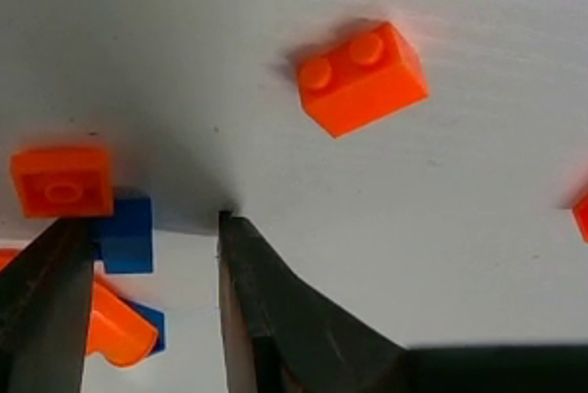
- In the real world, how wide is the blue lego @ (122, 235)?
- 10 mm.
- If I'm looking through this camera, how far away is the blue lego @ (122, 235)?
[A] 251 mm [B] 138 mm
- [B]
